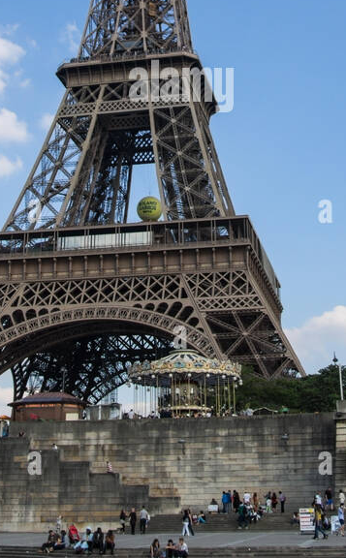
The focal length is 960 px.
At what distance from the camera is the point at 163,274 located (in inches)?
2355

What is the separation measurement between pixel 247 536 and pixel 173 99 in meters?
38.4

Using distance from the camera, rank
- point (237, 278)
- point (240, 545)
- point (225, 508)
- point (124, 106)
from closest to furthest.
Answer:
point (240, 545), point (225, 508), point (237, 278), point (124, 106)

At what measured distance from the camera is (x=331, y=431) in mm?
42999

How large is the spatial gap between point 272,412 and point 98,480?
14.6 metres

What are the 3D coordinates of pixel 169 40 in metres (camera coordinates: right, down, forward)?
(-0.32, -18.71, 73.96)

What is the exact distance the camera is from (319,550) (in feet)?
105

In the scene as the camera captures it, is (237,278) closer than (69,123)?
Yes

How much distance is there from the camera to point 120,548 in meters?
36.6

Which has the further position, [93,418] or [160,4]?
[160,4]

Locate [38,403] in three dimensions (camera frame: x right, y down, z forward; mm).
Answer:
(-6998, 6344, 51594)

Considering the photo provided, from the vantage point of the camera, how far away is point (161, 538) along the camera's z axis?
130ft

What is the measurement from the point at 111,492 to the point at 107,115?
35021 millimetres

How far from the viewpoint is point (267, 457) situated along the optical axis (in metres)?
44.0

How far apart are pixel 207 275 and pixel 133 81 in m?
19.0

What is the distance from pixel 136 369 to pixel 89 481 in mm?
11164

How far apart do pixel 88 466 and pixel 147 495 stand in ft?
9.48

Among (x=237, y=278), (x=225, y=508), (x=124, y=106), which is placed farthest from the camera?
(x=124, y=106)

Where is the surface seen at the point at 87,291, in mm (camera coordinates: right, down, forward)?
(-5266, 681, 60193)

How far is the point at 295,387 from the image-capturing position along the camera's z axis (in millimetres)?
57461

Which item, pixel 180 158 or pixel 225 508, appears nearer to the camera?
pixel 225 508

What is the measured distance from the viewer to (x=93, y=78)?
71.4 metres

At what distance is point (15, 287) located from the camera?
61.3m
